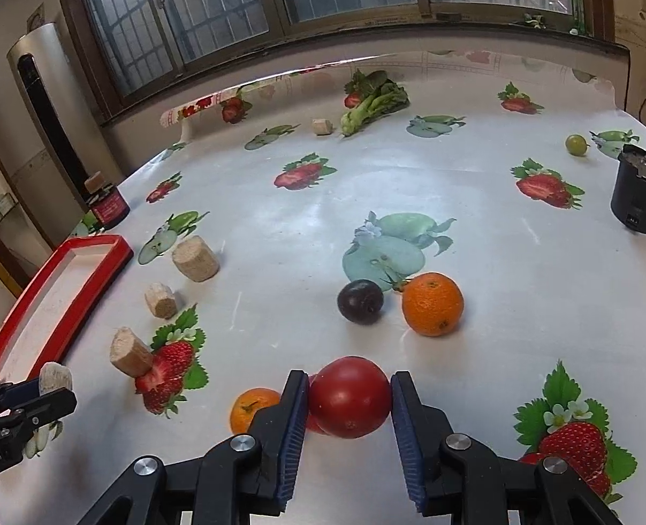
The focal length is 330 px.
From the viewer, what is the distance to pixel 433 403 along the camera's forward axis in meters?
0.155

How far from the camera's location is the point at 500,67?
0.426 metres

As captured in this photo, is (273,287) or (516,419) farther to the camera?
(273,287)

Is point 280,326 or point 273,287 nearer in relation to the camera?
point 280,326

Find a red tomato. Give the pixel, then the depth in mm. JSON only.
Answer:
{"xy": [350, 397], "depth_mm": 106}

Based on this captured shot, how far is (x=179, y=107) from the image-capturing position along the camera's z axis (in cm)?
57.5

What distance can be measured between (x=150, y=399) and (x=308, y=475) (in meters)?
0.133

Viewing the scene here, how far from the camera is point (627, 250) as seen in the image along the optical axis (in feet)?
0.600

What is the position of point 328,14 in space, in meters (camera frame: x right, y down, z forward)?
(0.001, -1.108, 1.156)

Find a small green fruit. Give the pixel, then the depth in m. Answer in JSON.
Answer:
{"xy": [576, 145], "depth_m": 0.287}

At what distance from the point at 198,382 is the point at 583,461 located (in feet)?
0.782

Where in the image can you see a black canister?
(643, 195)

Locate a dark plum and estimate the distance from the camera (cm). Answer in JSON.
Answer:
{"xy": [361, 301], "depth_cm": 19.5}

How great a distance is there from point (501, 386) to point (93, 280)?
388mm

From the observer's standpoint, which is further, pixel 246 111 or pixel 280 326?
pixel 246 111

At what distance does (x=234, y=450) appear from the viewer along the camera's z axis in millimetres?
69

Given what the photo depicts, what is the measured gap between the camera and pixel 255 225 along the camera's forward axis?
0.323 m

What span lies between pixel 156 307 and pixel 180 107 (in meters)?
0.511

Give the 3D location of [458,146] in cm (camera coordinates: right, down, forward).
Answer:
(15.8, -14.2, 35.2)

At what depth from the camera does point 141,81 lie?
5.627ft

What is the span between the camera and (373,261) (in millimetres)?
244
